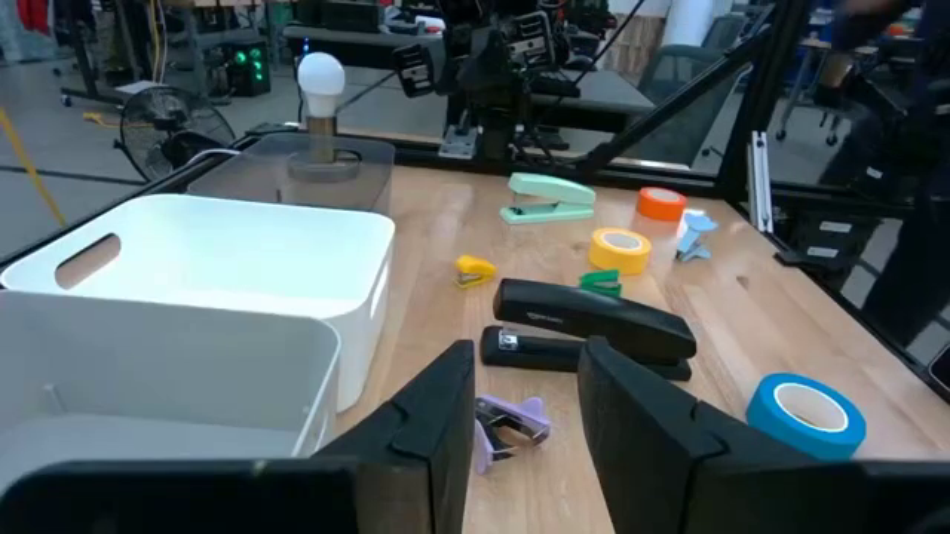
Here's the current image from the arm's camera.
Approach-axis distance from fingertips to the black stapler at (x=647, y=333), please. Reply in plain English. About 204mm, forward only.
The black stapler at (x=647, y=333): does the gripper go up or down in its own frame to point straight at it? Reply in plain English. Move down.
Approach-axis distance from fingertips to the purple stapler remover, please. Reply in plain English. About 144mm, forward only.
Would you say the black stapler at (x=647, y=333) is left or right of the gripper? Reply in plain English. My answer: right.
